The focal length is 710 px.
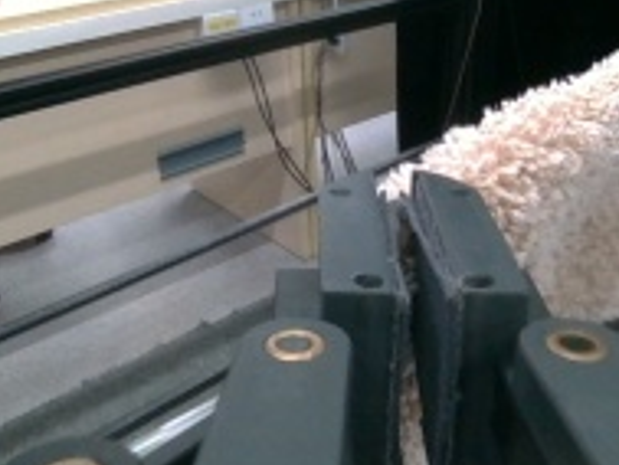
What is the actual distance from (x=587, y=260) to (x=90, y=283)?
1733 mm

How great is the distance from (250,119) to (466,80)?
1.569 ft

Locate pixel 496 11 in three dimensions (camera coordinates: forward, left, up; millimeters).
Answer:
(1380, -371, 439)

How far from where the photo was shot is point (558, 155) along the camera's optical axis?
0.443 feet

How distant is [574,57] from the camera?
143.8 cm

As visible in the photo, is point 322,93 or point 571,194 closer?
point 571,194

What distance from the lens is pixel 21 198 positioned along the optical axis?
4.348 ft

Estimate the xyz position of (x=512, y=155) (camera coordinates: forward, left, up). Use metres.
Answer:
(0.134, -0.039, 0.015)

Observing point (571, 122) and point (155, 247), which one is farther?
point (155, 247)

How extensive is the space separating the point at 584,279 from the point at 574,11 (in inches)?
55.17

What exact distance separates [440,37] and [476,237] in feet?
4.598

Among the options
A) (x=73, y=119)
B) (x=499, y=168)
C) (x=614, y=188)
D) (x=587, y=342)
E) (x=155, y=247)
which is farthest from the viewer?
(x=155, y=247)

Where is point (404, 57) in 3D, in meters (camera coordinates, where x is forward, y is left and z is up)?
(1.419, -0.193, 0.355)

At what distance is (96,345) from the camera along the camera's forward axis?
1572 mm

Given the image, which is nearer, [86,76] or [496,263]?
[496,263]

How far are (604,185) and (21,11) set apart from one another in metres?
1.241

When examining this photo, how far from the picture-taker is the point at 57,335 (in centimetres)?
159.9

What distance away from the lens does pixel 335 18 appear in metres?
1.177

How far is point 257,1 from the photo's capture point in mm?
1413

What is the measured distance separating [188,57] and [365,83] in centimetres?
75.5

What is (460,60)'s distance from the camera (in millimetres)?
1399

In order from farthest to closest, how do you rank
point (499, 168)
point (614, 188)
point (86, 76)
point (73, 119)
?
point (73, 119) → point (86, 76) → point (614, 188) → point (499, 168)

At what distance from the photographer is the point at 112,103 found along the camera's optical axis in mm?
1365
